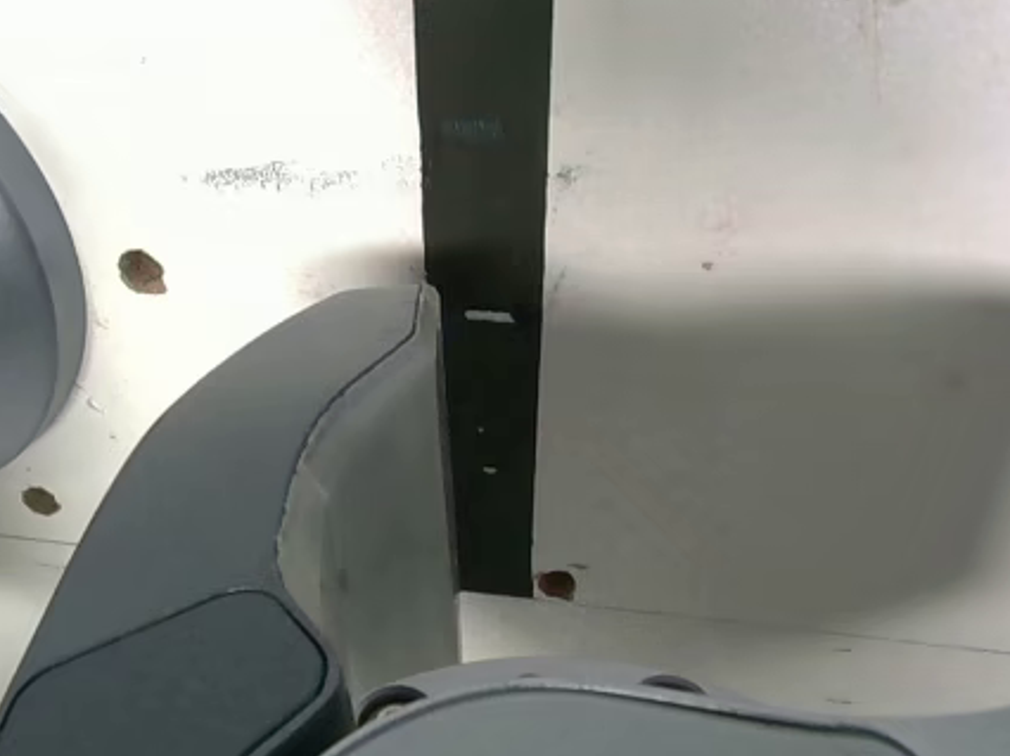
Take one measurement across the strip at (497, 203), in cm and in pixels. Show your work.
Physical span ~ 1.9 cm
Edges: (423, 203), (544, 203)
Span in the image = 544 - 423 = 121 px
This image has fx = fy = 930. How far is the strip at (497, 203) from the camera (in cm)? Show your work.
Distance = focal length * physical span / span in the image = 930 * 1.9 / 121 = 14.6 cm
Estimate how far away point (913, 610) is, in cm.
18.0
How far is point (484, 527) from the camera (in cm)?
18.8
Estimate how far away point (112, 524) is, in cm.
8.4
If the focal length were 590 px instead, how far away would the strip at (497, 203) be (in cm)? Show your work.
Distance = focal length * physical span / span in the image = 590 * 1.9 / 121 = 9.3 cm
